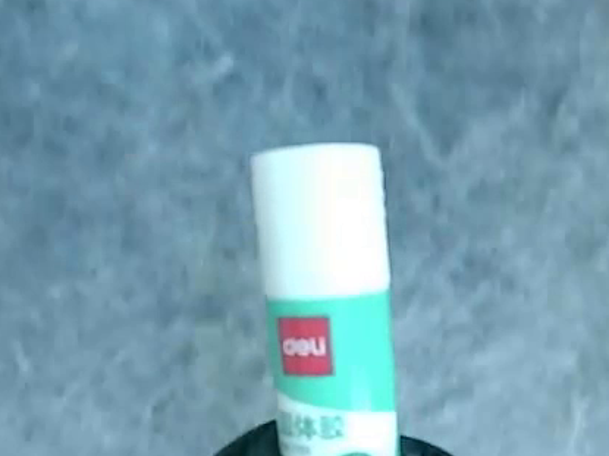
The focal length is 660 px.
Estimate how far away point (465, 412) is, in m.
0.171
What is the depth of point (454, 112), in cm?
14.1
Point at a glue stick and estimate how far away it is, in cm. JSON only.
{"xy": [319, 192], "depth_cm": 10.6}
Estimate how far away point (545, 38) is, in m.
0.135
